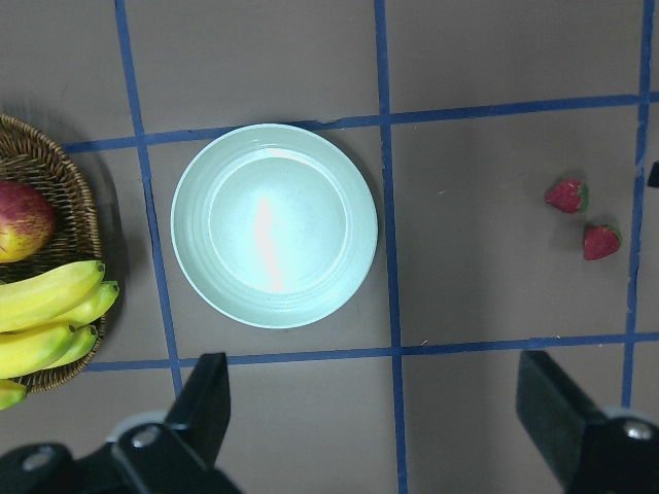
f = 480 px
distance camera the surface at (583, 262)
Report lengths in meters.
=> About 0.476 m from the camera.
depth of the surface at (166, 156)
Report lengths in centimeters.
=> 47.1 cm, roughly.
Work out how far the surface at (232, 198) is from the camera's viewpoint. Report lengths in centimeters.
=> Estimated at 47.0 cm.
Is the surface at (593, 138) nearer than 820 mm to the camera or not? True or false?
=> True
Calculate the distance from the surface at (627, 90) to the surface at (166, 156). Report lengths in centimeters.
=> ~43.8 cm
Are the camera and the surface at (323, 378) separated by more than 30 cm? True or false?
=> True
